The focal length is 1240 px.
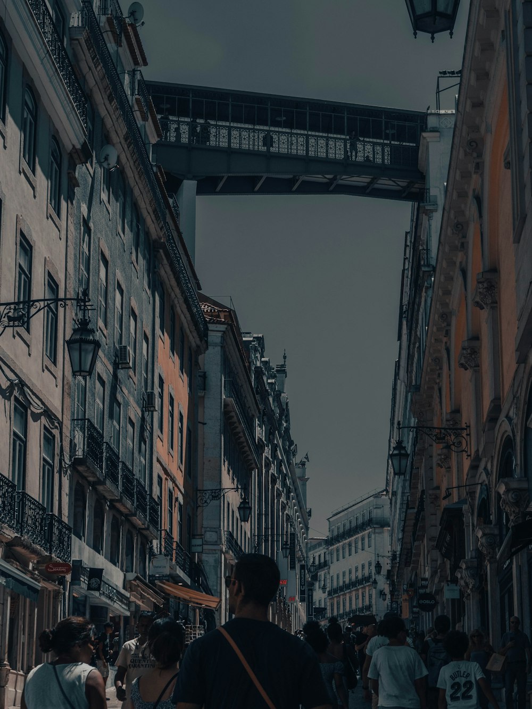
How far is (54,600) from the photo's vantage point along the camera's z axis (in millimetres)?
27078

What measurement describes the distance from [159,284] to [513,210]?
2666 centimetres

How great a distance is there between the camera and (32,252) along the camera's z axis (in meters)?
25.8

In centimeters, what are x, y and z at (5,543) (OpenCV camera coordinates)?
(-485, 352, 2309)

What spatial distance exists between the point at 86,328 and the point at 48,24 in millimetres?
8841

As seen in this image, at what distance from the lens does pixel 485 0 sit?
67.9 ft

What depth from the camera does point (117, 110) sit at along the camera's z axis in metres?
34.3

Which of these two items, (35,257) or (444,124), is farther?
(444,124)

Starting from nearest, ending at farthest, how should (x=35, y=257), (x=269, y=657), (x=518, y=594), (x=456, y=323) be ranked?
(x=269, y=657) < (x=518, y=594) < (x=35, y=257) < (x=456, y=323)

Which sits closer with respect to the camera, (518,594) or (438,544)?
(518,594)

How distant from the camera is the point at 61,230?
94.3 ft

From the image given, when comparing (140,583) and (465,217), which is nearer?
(465,217)

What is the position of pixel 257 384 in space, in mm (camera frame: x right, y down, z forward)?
(-553, 1876, 78125)

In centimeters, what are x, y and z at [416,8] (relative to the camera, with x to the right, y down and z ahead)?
(110, -253, 908)

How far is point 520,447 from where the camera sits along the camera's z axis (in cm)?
2067

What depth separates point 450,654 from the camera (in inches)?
451

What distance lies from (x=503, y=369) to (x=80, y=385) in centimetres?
1114

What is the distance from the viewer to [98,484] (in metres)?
31.6

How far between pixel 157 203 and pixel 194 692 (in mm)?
37165

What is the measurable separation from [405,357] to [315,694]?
2931 inches

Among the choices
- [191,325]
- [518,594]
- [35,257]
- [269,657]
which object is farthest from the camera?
[191,325]

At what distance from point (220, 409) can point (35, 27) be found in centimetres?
3215

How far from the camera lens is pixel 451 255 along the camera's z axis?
31.4m
